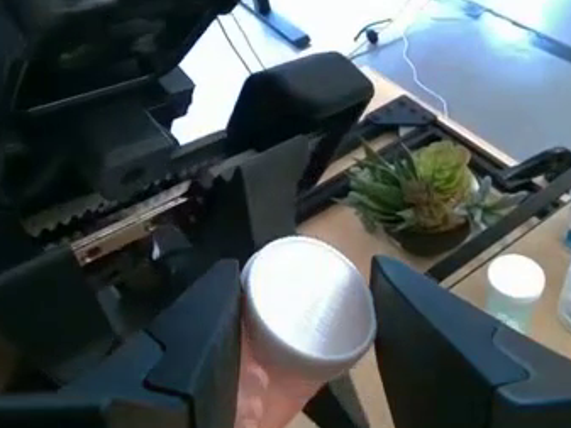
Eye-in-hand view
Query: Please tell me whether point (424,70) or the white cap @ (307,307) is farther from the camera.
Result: Depth comparison of point (424,70) and the white cap @ (307,307): the farther is point (424,70).
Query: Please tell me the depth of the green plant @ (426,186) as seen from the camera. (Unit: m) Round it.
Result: The camera sees the green plant @ (426,186) at a depth of 0.48m.
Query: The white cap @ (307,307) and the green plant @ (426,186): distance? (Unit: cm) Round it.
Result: As the crow flies, the white cap @ (307,307) to the green plant @ (426,186) is 41cm.
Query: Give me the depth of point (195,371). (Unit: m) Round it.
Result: The distance between the lens and point (195,371) is 0.06m.
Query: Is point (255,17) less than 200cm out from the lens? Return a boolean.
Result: false
